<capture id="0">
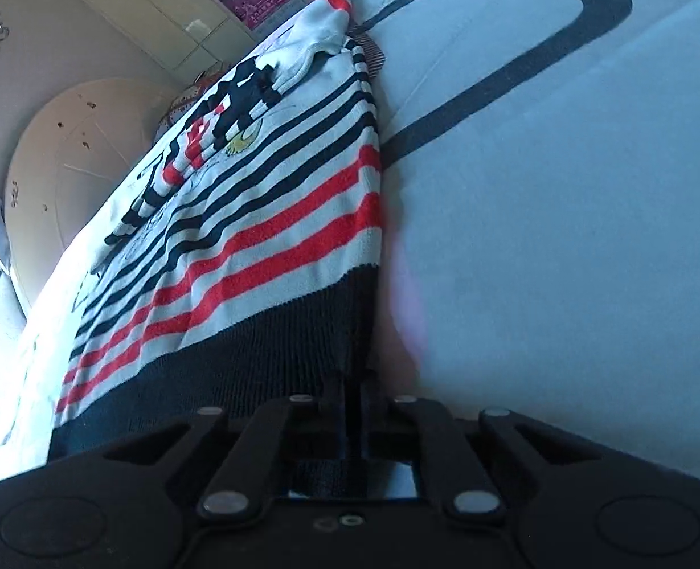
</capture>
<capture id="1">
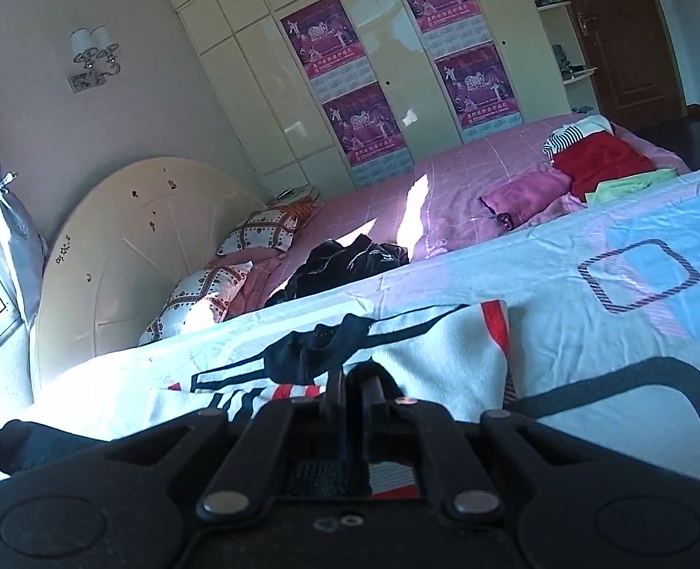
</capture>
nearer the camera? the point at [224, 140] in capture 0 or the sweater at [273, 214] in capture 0 the sweater at [273, 214] in capture 0
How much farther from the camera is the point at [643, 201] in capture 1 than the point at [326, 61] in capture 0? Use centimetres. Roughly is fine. 12 centimeters
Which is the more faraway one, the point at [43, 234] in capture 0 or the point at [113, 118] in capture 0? the point at [113, 118] in capture 0
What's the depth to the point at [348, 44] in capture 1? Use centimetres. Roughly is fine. about 225 centimeters
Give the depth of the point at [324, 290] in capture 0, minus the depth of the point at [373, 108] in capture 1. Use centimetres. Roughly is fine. -227 centimeters
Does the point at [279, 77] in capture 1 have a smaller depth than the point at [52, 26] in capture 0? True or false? false
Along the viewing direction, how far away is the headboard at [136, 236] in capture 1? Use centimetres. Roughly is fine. about 158 centimeters
